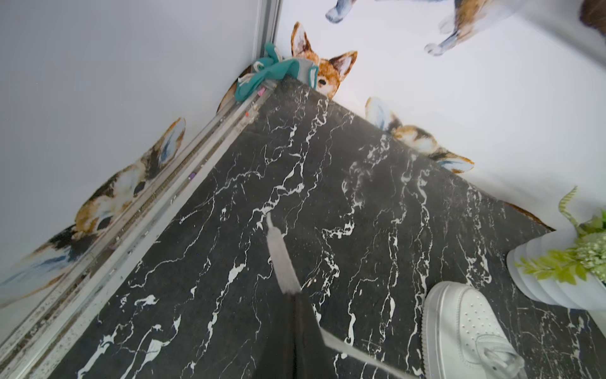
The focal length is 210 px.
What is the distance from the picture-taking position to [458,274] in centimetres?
38.4

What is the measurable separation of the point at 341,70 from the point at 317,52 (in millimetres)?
63

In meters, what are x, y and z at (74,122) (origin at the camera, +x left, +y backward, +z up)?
(0.184, -0.176, 0.049)

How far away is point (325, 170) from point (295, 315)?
0.34 m

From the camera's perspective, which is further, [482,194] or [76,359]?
[482,194]

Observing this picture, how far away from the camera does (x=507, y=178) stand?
1.614 ft

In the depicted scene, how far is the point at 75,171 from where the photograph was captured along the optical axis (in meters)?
0.20

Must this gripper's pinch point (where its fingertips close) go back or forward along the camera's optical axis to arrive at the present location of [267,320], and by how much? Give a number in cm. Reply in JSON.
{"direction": "forward", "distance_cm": 17.7}

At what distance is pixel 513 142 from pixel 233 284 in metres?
0.59

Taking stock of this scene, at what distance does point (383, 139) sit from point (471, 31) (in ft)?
0.71

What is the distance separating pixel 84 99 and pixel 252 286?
0.25 m

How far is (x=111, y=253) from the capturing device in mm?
274

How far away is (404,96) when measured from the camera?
1.468 ft

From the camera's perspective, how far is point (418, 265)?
369mm

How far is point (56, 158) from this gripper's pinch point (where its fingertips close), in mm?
227

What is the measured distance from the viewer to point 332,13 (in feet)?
1.28

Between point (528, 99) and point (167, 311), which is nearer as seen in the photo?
point (167, 311)

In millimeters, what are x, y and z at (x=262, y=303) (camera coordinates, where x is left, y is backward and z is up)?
(44, -279, -146)

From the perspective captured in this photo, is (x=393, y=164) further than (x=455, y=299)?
Yes

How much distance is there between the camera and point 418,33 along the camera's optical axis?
0.36m

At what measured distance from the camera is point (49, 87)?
5.86 inches

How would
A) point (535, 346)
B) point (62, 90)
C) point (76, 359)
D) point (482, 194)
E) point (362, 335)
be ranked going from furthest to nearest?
point (482, 194) > point (535, 346) > point (362, 335) > point (76, 359) > point (62, 90)

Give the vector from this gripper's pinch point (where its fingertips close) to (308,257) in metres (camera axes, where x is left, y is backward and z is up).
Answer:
(-0.018, -0.227, -0.053)

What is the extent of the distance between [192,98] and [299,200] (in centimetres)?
22.2

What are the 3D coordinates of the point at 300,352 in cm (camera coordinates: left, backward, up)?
(-0.1, -6.3, -4.7)

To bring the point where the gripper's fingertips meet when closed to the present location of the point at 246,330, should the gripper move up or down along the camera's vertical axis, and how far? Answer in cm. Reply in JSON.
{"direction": "down", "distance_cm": 11.9}

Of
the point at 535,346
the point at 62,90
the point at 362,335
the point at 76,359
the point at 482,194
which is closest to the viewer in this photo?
the point at 62,90
